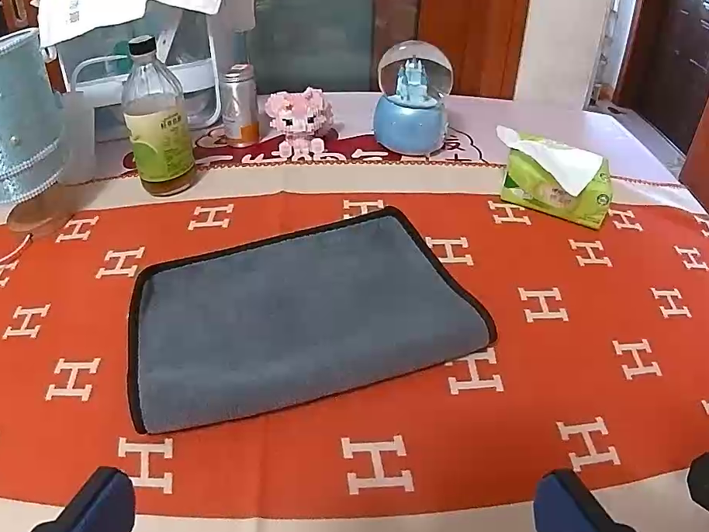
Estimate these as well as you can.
To touch the pink toy at (299,116) and then the green tissue pack at (532,187), should the gripper travel to the right or left? Format: JSON
Answer: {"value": "right"}
Reading the photo row by row from the top, which of the small can at (239,95) or the green tissue pack at (532,187) would you reach first? Format: JSON
Answer: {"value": "the small can"}
If you crop this photo a little at a time from the top edge, which of the small can at (239,95) or the green tissue pack at (532,187) gets cut off first? Format: JSON
Answer: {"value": "the small can"}
To make space for a caption beside the pink toy at (299,116), away from the green tissue pack at (532,187), should the image be padded on the left or right edge? Format: JSON
Answer: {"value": "left"}
Suppose the robot's fingers can barely span the grey towel at (274,324). Would they span the pink toy at (299,116)? Format: JSON
Answer: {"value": "yes"}
